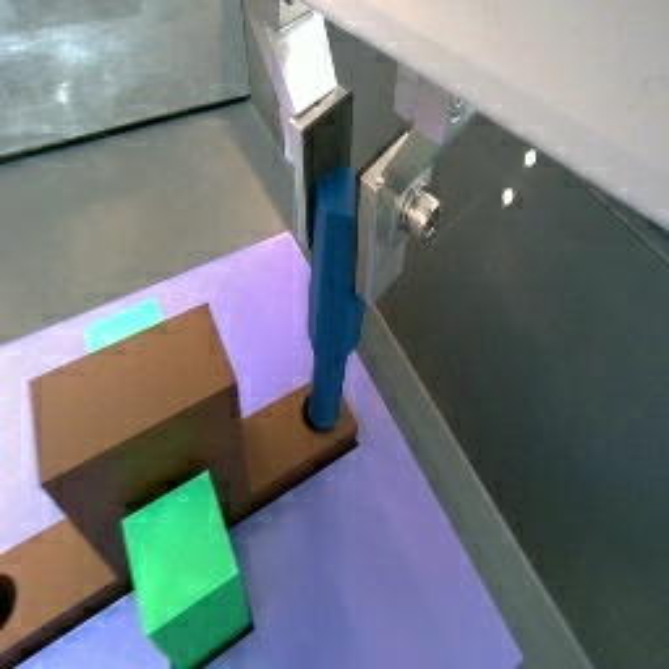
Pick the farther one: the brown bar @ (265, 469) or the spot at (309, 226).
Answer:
As for the brown bar @ (265, 469) and the spot at (309, 226), the farther away is the brown bar @ (265, 469).
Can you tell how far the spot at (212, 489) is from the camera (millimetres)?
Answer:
The range from the camera to the spot at (212, 489) is 143 millimetres.
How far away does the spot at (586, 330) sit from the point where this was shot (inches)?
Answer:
The camera sees the spot at (586, 330) at a depth of 8.2 inches.
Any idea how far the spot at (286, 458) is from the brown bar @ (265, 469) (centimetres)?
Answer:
Measured in 3D, the distance from the spot at (286, 458) to the brown bar @ (265, 469) is 1.1 centimetres.
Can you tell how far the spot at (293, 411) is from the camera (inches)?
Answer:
Along the camera's viewing axis, the spot at (293, 411) is 8.3 inches out.
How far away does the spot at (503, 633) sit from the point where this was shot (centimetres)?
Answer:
Along the camera's viewing axis, the spot at (503, 633) is 17.7 centimetres out.
